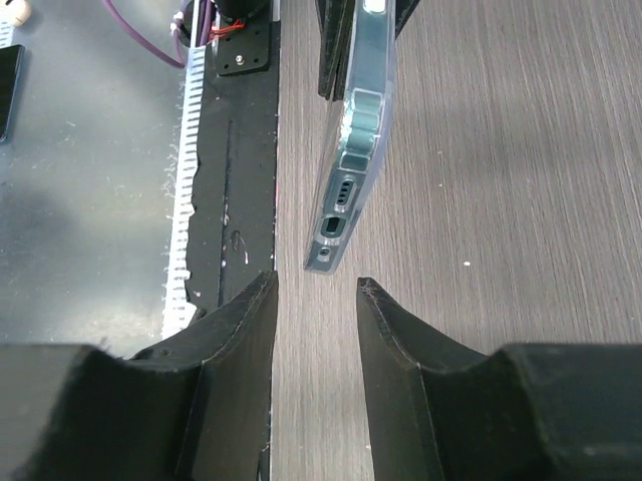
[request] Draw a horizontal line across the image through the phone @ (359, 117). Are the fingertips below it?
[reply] Yes.
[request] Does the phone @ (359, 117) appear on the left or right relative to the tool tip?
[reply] For the phone @ (359, 117), it's right.
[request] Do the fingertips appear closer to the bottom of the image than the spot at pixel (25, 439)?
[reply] No.
